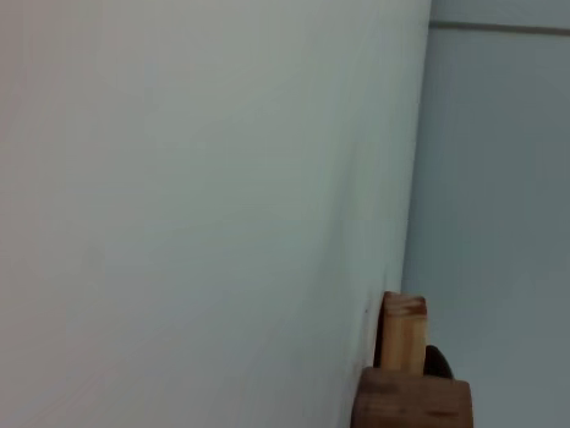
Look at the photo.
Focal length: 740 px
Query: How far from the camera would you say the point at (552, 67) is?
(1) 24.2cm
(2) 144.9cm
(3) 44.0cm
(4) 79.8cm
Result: 3
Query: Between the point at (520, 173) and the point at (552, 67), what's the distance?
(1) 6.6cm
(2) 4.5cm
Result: 1
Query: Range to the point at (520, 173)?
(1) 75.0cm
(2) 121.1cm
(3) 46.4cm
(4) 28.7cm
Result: 3
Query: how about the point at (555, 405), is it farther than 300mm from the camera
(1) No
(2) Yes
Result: 2
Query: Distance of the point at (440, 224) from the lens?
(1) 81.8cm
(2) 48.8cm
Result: 2
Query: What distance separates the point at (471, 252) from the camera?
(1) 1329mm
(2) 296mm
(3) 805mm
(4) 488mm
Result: 4
